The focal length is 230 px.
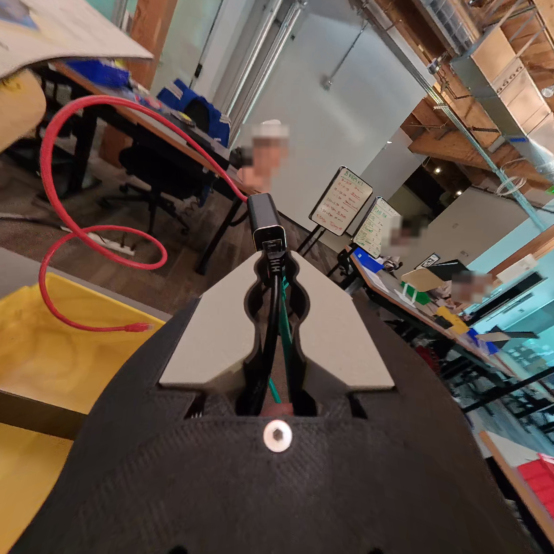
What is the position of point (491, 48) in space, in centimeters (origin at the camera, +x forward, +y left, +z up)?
(212.4, -196.0, 208.7)

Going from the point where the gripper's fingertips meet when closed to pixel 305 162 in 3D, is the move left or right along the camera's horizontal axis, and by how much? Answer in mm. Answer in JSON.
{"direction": "right", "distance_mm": 512}

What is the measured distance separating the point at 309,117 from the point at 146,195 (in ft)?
10.21

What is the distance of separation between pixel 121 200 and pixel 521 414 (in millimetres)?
6964

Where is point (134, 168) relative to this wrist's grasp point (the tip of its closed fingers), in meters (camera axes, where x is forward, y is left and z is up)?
(1.433, 0.973, 0.728)

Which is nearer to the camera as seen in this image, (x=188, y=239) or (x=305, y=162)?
(x=188, y=239)

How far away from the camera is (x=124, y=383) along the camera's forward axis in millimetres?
63

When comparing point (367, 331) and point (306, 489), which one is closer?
point (306, 489)

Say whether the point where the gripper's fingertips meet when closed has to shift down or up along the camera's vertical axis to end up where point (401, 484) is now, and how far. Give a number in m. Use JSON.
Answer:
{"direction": "down", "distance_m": 0.053}

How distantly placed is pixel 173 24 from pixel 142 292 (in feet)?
10.94

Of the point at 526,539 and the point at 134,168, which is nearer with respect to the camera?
the point at 526,539

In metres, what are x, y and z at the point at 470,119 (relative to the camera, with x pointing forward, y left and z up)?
(3.893, -3.241, 2.637)

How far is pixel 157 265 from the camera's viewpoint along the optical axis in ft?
1.17

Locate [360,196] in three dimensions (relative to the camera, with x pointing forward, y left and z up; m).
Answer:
(1.330, -0.476, 0.458)

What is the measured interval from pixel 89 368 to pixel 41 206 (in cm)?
168.4

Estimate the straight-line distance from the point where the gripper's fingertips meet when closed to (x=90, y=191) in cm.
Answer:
229.2

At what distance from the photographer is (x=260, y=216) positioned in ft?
0.51

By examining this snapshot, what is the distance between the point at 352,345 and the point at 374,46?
483.7 cm

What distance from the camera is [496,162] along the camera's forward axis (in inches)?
160.59

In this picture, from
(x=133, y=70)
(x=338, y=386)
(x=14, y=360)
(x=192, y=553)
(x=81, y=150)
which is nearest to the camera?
(x=192, y=553)

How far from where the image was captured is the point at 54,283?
0.33 m

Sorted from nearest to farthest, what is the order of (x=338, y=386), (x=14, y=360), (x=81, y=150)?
(x=338, y=386), (x=14, y=360), (x=81, y=150)

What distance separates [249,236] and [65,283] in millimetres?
2693

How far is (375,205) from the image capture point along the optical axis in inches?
56.67

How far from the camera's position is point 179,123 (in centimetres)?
151.6

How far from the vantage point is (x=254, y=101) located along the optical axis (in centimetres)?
346.7

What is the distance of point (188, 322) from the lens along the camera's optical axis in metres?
0.08
